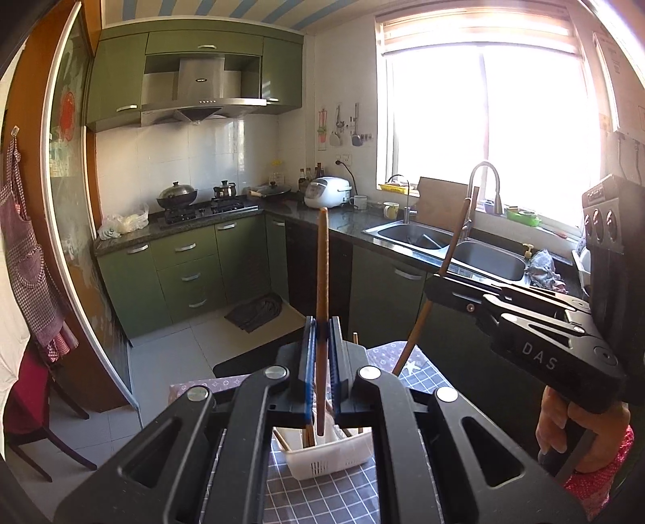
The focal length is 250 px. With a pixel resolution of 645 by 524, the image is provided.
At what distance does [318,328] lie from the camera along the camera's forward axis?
0.117 metres

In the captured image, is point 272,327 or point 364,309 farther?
point 272,327

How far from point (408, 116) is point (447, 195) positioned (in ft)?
2.022

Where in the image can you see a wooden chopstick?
(322,262)

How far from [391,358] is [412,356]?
0.055m

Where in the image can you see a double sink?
(443, 246)

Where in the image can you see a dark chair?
(36, 406)

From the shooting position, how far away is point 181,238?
144.1cm

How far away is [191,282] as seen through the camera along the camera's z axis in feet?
5.191

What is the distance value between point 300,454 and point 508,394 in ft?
3.065

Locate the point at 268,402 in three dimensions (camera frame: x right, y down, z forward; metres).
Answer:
(-0.016, 0.043, 0.068)

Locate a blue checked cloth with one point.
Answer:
[322, 499]

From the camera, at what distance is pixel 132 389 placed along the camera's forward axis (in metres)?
1.023

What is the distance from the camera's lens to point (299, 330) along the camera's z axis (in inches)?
67.78

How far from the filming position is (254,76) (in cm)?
154.9

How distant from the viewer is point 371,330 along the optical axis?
124.4 centimetres

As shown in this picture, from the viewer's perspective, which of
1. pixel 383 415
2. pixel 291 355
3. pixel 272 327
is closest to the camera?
pixel 383 415

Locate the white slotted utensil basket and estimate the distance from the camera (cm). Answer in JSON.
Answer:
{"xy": [322, 463], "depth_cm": 25.9}

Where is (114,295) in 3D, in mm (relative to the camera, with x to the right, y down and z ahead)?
(-1365, 206, 1212)

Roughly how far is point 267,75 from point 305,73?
363 mm

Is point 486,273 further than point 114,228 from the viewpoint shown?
No

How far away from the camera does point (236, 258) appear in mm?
1755
